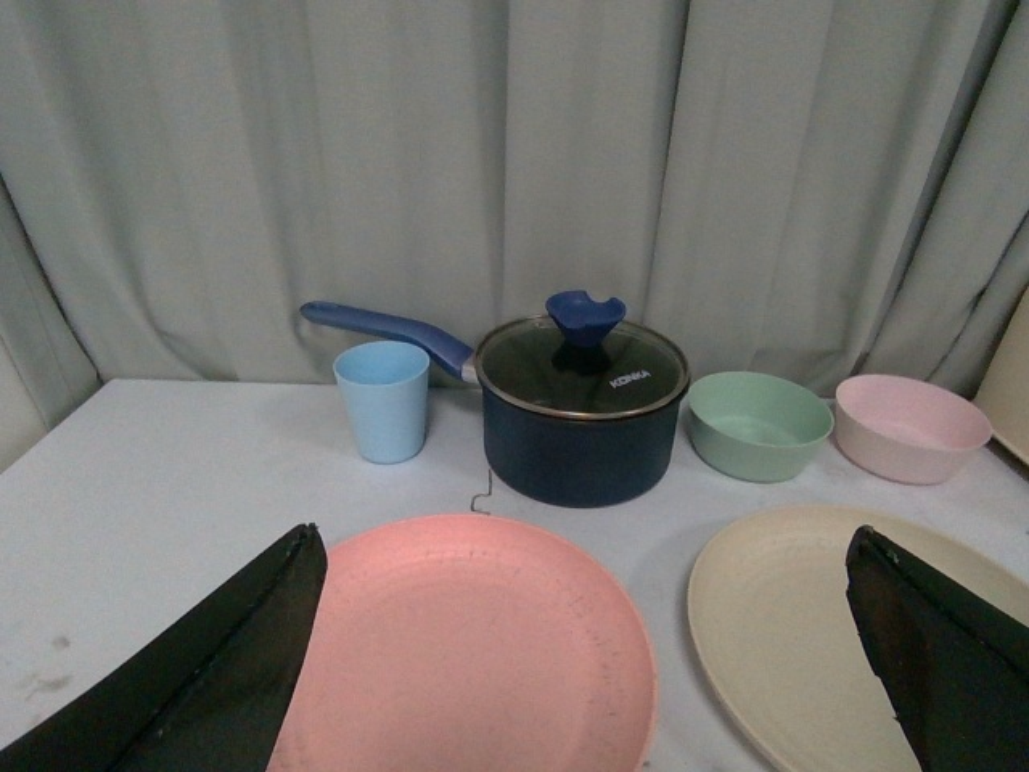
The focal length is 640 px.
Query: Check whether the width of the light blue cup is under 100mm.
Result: Yes
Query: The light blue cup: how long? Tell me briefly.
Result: End to end, the light blue cup spans about 103mm.
